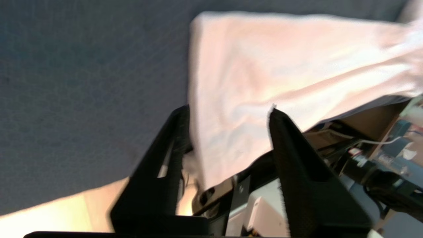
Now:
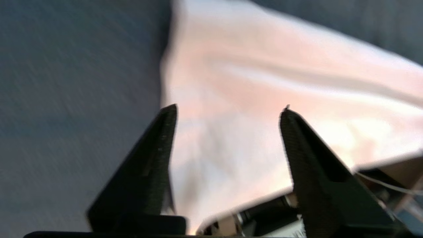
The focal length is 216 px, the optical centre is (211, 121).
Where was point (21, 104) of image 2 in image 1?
[35, 31]
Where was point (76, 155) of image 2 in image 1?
[88, 91]
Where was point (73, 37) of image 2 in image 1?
out of view
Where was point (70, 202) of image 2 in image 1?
[85, 142]
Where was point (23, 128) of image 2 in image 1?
[38, 58]
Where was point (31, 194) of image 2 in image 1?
[49, 132]
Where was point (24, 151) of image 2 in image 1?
[40, 84]
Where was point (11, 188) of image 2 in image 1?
[31, 124]
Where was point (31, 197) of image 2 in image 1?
[50, 135]
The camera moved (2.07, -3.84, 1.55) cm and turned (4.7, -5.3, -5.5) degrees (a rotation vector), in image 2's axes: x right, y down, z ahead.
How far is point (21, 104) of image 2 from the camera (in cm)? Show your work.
Same point in image 1: (35, 31)
Lens distortion: small
Without the rotation = (35, 31) rotated by (-4.7, 5.3, 5.5) degrees = (78, 42)
Shift in y = 42 - 104 = -62 px
Pixels from centre = 42 - 121 = -79 px
Depth = (focal length * move down - pixels from centre * move ahead) / shift = (216 * (-3.84) - (-79) * 1.55) / (-62) = (-829.44 - (-122.45)) / (-62) = -706.99 / (-62) = 11.4 cm
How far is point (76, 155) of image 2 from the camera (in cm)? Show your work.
Same point in image 1: (88, 91)
Lens distortion: small
Without the rotation = (88, 91) rotated by (-4.7, 5.3, 5.5) degrees = (117, 100)
Shift in y = 100 - 155 = -55 px
Pixels from centre = 100 - 121 = -21 px
Depth = (focal length * move down - pixels from centre * move ahead) / shift = (216 * (-3.84) - (-21) * 1.55) / (-55) = (-829.44 - (-32.55)) / (-55) = -796.89 / (-55) = 14.5 cm
